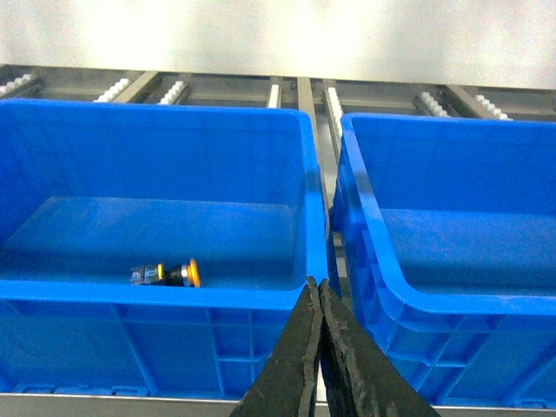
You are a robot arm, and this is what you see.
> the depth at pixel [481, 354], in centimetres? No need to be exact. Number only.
27
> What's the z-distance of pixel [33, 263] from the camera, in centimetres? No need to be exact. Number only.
46
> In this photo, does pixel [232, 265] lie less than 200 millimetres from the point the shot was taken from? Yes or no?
No
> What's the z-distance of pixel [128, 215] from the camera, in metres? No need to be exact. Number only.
0.53
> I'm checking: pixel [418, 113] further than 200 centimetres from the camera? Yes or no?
No
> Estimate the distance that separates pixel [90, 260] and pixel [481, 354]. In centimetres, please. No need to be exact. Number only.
46
